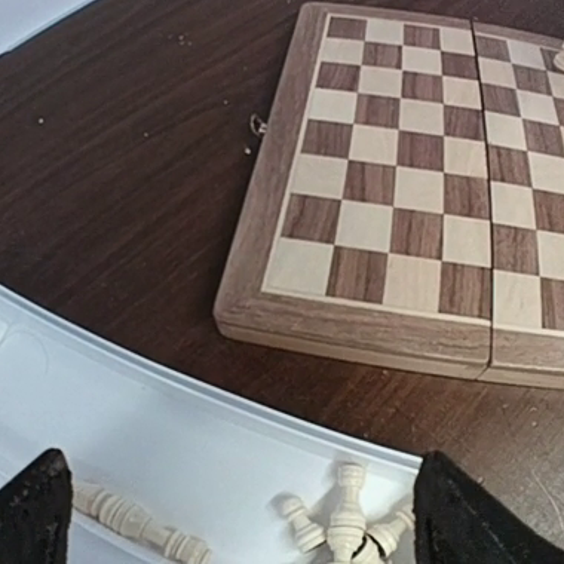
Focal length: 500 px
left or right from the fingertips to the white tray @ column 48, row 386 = Left.
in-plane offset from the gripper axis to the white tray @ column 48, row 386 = Left: 11.1 cm, down: 10.4 cm.
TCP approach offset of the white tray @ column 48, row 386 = 13.4 cm.
